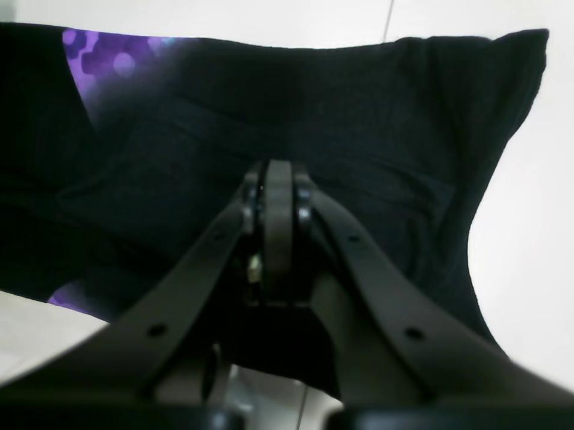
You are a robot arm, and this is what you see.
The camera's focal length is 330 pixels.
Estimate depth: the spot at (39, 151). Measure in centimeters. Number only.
21.3
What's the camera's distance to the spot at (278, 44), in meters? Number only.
0.199
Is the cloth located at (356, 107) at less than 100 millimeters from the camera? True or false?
false
